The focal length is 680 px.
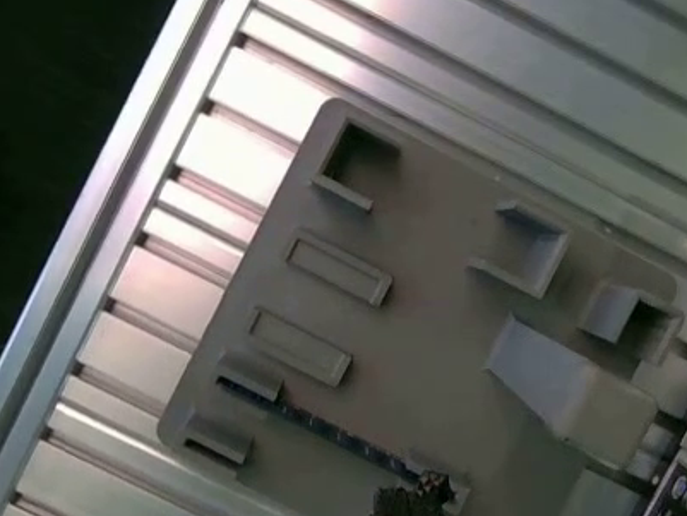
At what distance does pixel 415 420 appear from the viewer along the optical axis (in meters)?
0.364

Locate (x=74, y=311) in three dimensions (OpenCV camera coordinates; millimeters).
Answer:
(-145, 29, 370)

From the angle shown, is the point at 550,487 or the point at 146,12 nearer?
the point at 550,487

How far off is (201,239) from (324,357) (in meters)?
0.092

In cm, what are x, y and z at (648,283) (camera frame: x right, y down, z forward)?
(16.6, 1.4, 36.4)

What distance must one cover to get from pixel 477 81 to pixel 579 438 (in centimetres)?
20.8

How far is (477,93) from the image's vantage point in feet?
1.193

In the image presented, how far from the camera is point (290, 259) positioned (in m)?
0.353

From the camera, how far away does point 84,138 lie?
45.53 inches

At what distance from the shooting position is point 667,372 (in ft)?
1.218

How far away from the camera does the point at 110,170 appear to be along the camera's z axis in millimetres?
366

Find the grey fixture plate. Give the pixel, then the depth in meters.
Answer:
(436, 295), 0.361 meters

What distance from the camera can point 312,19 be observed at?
0.363m

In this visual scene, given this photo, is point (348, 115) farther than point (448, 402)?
No

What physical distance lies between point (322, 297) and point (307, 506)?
11.3cm

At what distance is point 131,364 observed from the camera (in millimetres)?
372

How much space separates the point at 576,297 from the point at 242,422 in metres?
0.191

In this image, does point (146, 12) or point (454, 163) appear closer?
point (454, 163)
